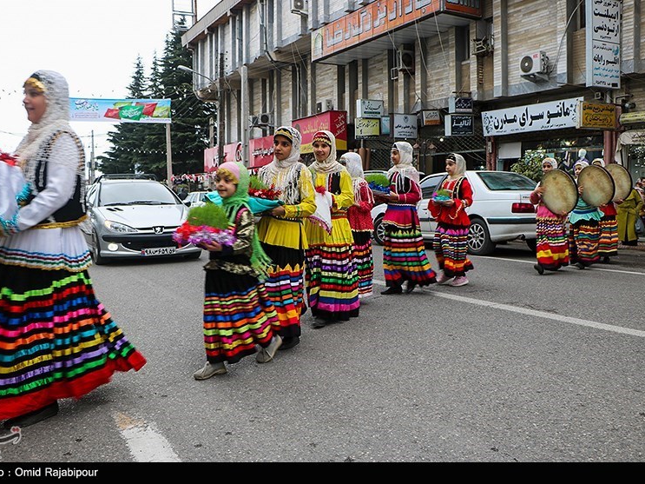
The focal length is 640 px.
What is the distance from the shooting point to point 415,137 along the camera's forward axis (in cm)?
2250

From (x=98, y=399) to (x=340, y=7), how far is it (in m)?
24.3

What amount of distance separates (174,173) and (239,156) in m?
15.0

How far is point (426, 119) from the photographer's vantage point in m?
21.2

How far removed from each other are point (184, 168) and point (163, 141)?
9.48ft

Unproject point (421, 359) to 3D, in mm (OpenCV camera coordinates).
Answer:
(776, 919, 5035)

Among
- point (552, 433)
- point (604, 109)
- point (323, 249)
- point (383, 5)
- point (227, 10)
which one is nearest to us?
point (552, 433)

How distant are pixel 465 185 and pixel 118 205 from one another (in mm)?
6819

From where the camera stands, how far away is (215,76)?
38.6 m

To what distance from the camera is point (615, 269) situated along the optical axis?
10523 millimetres

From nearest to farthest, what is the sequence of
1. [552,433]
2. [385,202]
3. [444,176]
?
1. [552,433]
2. [385,202]
3. [444,176]

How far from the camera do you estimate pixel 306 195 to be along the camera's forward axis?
17.8 feet

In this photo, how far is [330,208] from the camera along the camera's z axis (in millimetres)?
6127

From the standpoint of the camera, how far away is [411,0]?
19932 mm

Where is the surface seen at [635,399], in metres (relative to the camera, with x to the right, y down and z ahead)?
(1.97, 0.99, 4.05)

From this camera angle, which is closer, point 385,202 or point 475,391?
point 475,391

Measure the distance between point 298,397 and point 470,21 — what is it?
18.5 m

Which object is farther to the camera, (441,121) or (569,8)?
(441,121)

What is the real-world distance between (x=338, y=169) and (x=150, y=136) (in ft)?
150

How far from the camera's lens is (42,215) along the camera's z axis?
143 inches

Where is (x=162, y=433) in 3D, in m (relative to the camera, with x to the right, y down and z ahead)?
(-0.90, 1.07, 3.58)

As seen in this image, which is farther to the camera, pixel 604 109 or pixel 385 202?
pixel 604 109

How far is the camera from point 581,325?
610 centimetres
